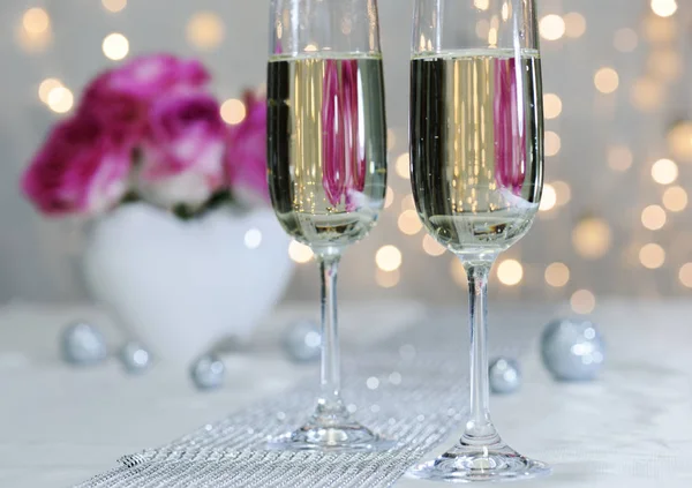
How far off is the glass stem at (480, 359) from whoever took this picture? Approximately 92.4 centimetres
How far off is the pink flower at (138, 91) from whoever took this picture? Approximately 126.4 centimetres
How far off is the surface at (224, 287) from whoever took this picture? Approximately 127.6 centimetres
